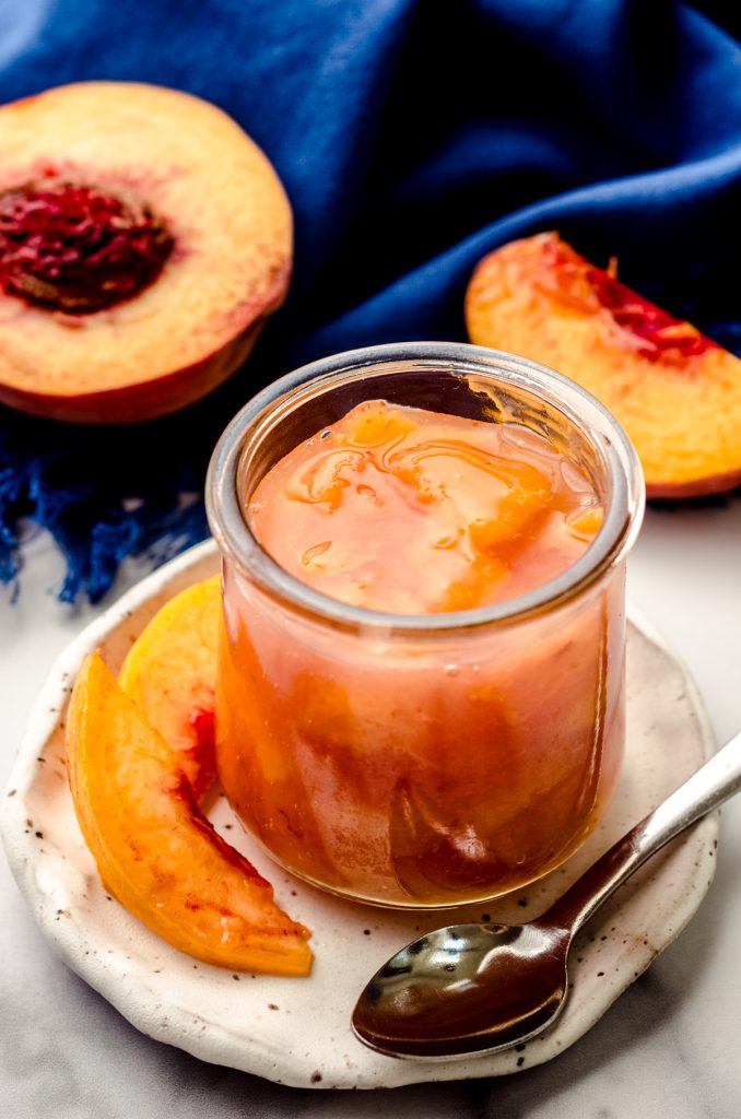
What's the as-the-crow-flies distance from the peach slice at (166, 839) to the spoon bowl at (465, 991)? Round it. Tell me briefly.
The distance is about 0.06 metres.
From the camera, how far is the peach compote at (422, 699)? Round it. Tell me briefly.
Its depth is about 0.30 metres.
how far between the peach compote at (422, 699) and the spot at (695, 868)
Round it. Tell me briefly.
I get 0.07 metres.
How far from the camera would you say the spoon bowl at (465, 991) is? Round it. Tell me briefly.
Roughly 0.31 metres.
